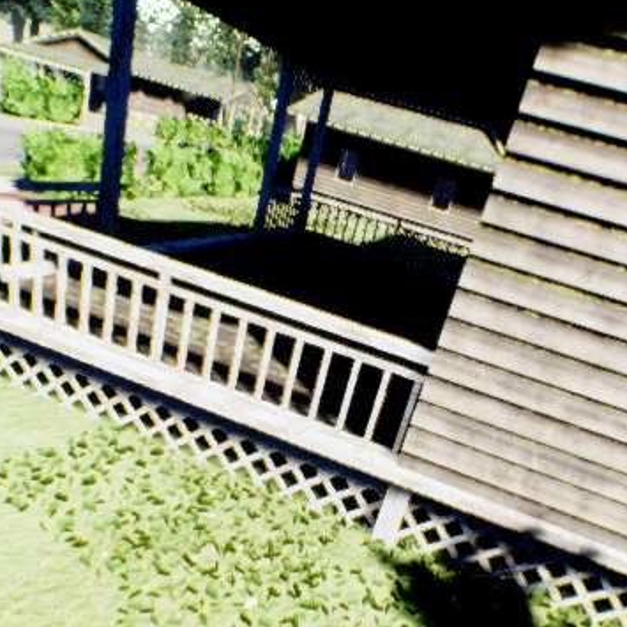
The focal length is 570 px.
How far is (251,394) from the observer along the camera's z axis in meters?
5.41

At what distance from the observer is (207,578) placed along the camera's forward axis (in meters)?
3.93

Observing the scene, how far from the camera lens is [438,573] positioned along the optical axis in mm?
4448

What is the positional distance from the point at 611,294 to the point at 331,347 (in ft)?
6.91

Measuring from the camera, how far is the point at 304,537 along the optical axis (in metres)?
4.60

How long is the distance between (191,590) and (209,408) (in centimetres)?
162

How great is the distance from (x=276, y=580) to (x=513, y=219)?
3116 millimetres

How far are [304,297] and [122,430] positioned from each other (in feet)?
14.1

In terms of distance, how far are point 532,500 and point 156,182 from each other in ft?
72.1

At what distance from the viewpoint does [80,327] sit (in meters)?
5.49

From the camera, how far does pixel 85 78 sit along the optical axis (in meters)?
55.5

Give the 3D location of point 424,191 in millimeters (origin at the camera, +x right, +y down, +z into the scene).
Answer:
(5511, -5698, 28598)

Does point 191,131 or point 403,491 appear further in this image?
point 191,131

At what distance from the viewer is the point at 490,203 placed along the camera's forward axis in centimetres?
398

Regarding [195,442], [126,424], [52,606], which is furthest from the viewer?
[126,424]

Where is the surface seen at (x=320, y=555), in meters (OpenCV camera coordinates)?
(0.06, 1.98, 4.36)

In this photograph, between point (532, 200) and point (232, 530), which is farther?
point (232, 530)

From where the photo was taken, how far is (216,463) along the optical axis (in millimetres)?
5396

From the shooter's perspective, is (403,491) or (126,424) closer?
(403,491)

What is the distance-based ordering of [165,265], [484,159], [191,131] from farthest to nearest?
1. [191,131]
2. [484,159]
3. [165,265]

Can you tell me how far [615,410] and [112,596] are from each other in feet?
12.3

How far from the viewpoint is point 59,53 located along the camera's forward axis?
196ft

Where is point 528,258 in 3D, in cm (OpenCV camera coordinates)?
(150, -35, 395)
